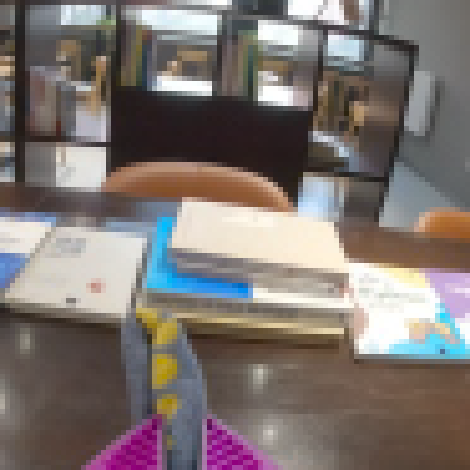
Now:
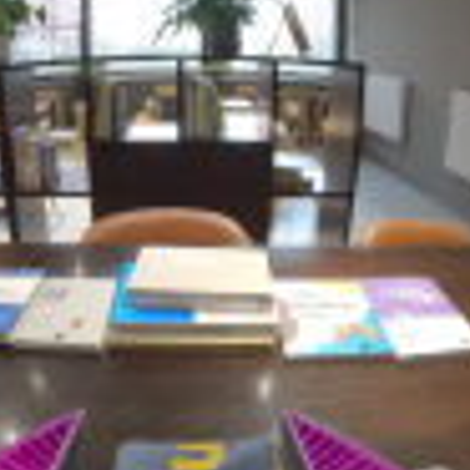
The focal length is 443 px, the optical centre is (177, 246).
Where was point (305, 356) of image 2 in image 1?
[379, 355]
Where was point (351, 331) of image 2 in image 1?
[426, 329]
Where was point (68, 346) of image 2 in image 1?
[81, 314]
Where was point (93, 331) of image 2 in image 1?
[116, 297]
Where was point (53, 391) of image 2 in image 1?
[59, 375]
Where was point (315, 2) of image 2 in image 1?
out of view
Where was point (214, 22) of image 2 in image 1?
out of view
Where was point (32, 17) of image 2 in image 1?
out of view
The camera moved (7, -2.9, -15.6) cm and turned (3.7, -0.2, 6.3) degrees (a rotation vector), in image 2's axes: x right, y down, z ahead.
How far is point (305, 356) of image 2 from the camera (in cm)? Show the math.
In image 1: (379, 355)
Lens distortion: too large to triangulate
Estimated depth ≈ 63.9 cm
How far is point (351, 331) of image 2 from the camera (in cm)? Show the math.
In image 1: (426, 329)
Lens distortion: too large to triangulate
Estimated depth ≈ 68.3 cm
